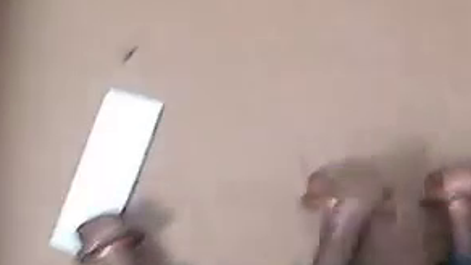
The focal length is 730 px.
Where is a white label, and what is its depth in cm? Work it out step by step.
Location: (110, 170)
Opposite edges: (75, 258), (137, 94)
Size in pixels = √((137 − 75)² + (258 − 94)²) = 175 px
Real size ≈ 5.1 cm
Distance = focal length × real size ÷ size in pixels = 730 × 5.1 ÷ 175 = 21.3 cm
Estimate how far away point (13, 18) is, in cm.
23.0
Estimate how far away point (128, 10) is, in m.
0.230
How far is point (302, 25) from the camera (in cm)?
22.6
